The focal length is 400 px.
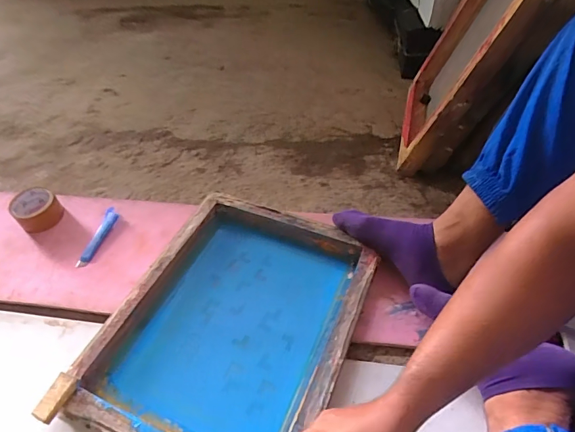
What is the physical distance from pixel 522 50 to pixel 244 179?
558 mm

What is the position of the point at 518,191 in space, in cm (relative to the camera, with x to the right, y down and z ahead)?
(31.8, -3.3, 57.1)

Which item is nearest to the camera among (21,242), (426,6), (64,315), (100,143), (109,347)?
(109,347)

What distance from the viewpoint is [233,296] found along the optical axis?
0.67 m

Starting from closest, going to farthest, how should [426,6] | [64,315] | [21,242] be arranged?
1. [64,315]
2. [21,242]
3. [426,6]

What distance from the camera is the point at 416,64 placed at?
111.5cm

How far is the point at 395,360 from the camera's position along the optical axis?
0.60 metres

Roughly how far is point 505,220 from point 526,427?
0.887ft

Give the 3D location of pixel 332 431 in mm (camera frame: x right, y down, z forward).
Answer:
(47, 228, 416)

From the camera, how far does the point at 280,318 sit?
0.65 metres

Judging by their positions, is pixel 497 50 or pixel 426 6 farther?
pixel 426 6

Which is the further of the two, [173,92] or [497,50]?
[173,92]

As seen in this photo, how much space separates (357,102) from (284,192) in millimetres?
392

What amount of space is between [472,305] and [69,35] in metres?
1.53

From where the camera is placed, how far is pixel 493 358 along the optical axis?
0.40 metres

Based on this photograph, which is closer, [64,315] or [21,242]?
[64,315]

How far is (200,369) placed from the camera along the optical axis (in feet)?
1.92

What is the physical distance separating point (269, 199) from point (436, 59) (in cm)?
54.3

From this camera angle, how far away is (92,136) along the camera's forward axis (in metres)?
1.01

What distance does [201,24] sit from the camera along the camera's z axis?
1.44 metres

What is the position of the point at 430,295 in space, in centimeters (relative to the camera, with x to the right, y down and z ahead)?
(20.7, 11.7, 59.0)

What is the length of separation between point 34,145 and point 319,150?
72.3 cm

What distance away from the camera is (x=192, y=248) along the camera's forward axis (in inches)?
27.91
